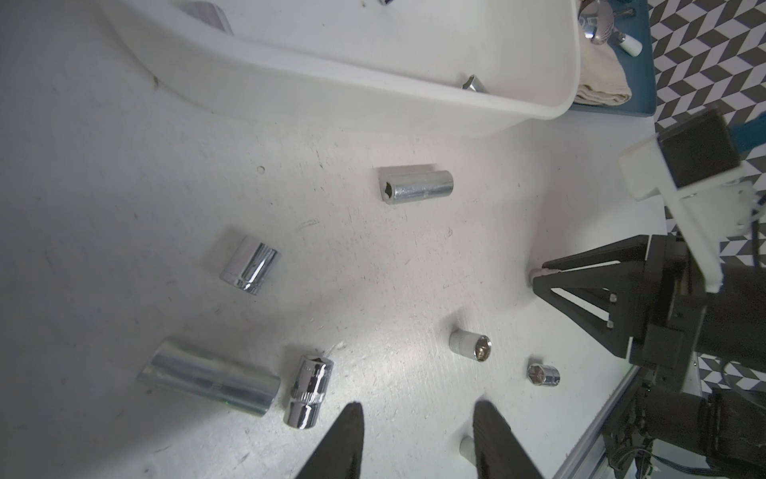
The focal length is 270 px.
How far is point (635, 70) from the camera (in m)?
0.38
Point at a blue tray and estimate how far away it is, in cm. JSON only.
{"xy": [639, 67], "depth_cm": 38.4}
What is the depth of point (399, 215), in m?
0.17
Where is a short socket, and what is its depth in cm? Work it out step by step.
Position in the image: (312, 380)
Opposite edges: (292, 387), (323, 397)
Span in pixels = √((323 − 292)² + (397 − 387)²) = 33 px
True span ≈ 1.5 cm
Depth = focal length × true span / span in pixels = 270 × 1.5 / 33 = 12.3 cm
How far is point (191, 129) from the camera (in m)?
0.12
